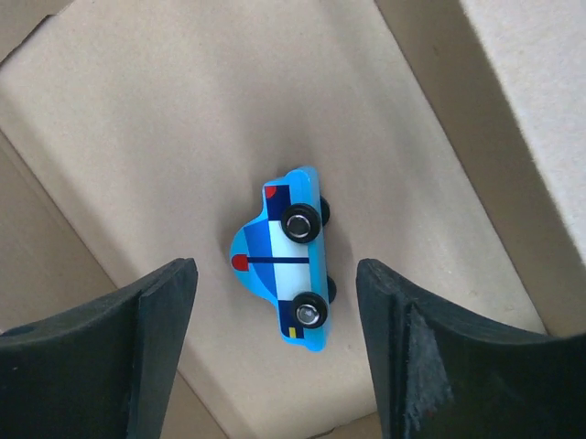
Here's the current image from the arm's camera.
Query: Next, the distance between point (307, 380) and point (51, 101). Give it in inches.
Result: 7.4
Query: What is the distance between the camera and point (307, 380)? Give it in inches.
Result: 7.4
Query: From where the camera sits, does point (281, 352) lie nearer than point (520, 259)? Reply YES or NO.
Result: NO
